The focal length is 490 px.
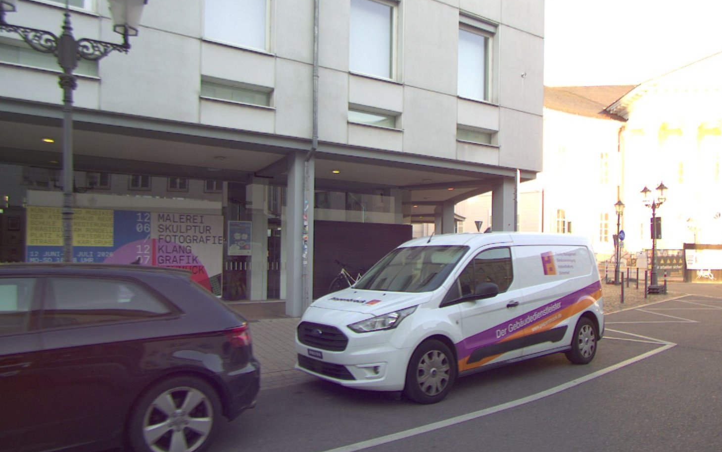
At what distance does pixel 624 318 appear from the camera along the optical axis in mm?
10936

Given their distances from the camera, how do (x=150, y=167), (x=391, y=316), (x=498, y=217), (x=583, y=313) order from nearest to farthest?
(x=391, y=316), (x=583, y=313), (x=150, y=167), (x=498, y=217)

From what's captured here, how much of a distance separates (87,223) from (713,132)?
49879mm

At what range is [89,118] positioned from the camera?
849cm

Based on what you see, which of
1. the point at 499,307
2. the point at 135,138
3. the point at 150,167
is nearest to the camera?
the point at 499,307

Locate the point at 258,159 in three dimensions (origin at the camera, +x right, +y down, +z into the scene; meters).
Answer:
(-2.49, -1.54, 11.93)

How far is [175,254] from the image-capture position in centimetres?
1188

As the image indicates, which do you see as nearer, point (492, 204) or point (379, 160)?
point (379, 160)

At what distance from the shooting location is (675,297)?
52.0 ft

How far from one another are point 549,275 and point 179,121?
7.00 m

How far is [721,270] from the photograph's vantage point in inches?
1347

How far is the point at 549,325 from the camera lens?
6336mm

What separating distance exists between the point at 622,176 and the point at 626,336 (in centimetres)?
4034

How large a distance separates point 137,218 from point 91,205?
991 millimetres

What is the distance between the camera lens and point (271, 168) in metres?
12.4

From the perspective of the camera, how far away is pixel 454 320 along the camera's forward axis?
521cm

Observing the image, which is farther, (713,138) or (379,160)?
(713,138)

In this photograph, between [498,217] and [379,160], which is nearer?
[379,160]

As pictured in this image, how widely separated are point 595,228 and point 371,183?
34.9 meters

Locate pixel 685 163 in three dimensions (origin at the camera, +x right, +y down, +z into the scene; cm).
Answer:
(2646, -490, 4005)

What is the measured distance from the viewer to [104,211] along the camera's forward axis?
11.2 m

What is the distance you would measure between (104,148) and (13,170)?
4.88 m

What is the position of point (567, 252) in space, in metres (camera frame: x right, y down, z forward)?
(2.93, 0.36, 6.90)
